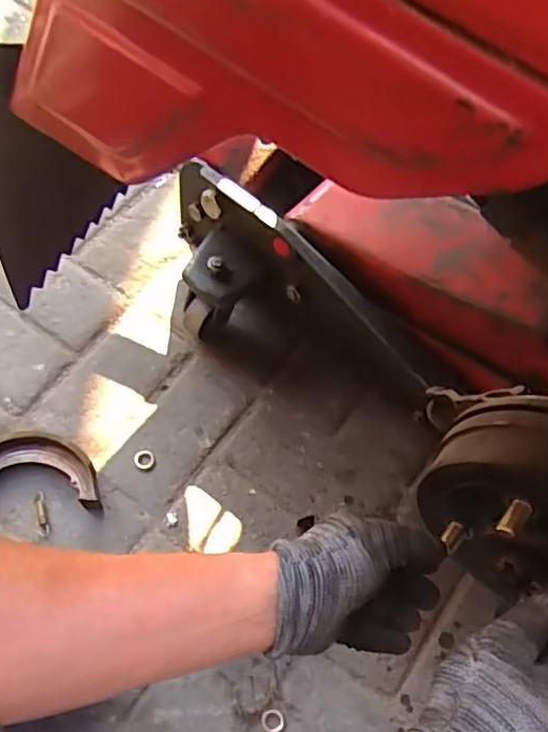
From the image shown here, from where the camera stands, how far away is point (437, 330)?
24.43 inches

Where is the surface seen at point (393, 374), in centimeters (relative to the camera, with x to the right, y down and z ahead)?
(14.0, 1.4, 73.1)

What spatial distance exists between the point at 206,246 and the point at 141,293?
114 millimetres

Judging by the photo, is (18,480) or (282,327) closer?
(18,480)

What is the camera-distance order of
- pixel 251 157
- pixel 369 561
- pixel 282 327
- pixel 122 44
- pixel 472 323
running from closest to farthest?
pixel 122 44 → pixel 369 561 → pixel 472 323 → pixel 251 157 → pixel 282 327

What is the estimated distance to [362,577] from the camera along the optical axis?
32.8cm

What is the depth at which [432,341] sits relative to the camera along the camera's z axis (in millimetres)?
628

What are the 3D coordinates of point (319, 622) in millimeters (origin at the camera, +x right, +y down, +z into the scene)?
(26, 145, 327)

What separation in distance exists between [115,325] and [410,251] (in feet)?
1.126

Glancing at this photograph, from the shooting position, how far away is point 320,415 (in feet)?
2.320

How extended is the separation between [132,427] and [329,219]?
0.998 feet

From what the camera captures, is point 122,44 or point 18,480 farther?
point 18,480

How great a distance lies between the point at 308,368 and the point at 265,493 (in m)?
0.166

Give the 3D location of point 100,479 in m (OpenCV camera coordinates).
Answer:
(-0.189, 0.124, 0.647)

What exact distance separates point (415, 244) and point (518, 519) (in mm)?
350

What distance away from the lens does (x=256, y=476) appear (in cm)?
66.6

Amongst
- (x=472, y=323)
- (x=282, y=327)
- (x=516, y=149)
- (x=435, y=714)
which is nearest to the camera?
(x=516, y=149)

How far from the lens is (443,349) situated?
62.8 cm

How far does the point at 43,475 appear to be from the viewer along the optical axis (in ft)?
2.061

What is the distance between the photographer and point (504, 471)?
1.172 ft

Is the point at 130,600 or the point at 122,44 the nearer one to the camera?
the point at 122,44

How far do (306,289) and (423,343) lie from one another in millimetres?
134

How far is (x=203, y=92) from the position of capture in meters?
0.213
